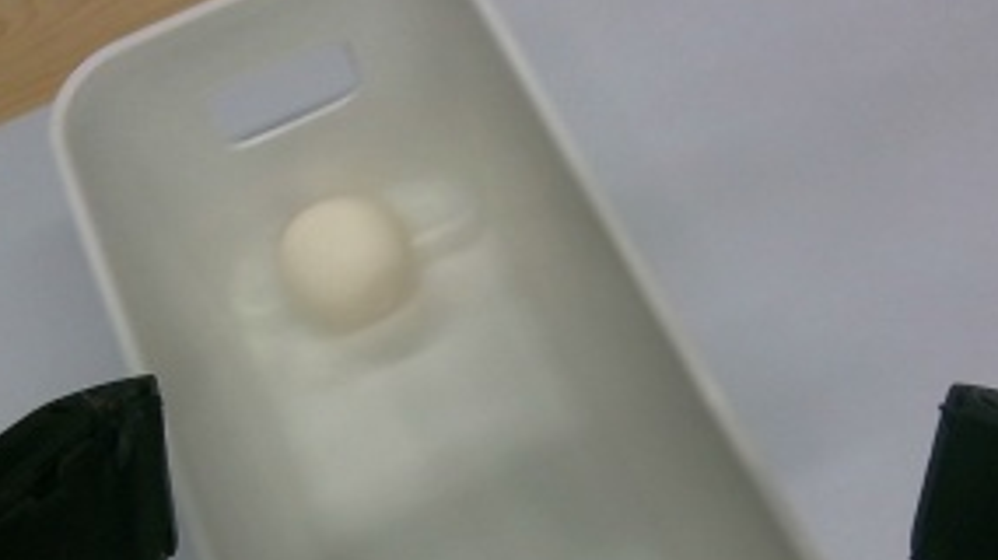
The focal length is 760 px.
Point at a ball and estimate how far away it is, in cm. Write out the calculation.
Location: (341, 264)
Edge pixels: (278, 264), (414, 264)
Span in the image = 414 − 278 = 136 px
Physical span ≈ 4.4 cm
Depth = focal length × physical span ÷ span in the image = 760 × 4.4 ÷ 136 = 24.6 cm
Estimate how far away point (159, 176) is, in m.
0.196
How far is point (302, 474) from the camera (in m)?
0.230
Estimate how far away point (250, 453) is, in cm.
23.0
